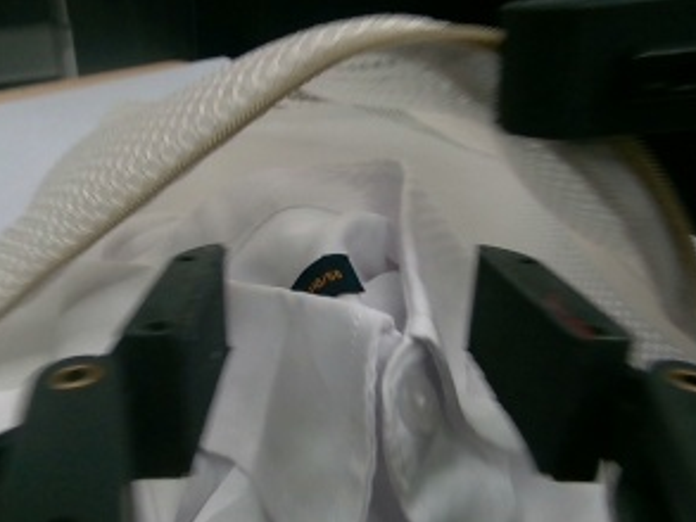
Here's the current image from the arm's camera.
Input: how far away is the spot at (492, 361) from the camera in this shot
a. 0.342 m
b. 0.075 m
c. 0.160 m
d. 0.035 m
Output: b
Input: What's the depth to the spot at (214, 62)?
a. 0.527 m
b. 0.252 m
Output: a
Input: Is the spot at (212, 27) out past 3 m from the camera?
a. Yes
b. No
Output: b
Input: How far from the camera would you say the spot at (34, 17) is?
a. 1.387 m
b. 2.006 m
Output: a
Input: Is the camera more than 0.73 m away from the spot at (65, 39)?
a. No
b. Yes
Output: b
